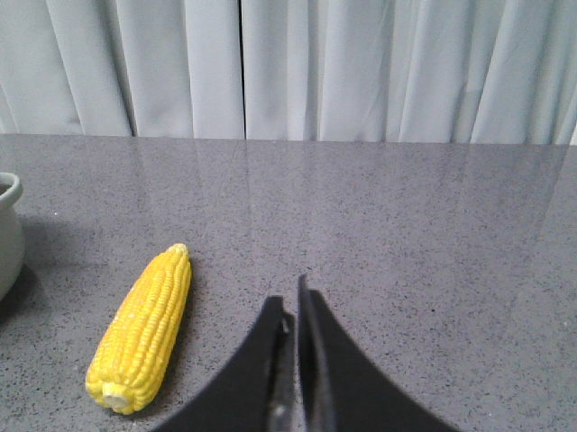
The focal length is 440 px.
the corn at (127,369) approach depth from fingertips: 14 centimeters.
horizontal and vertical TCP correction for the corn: 11 centimeters to the left, 14 centimeters down.
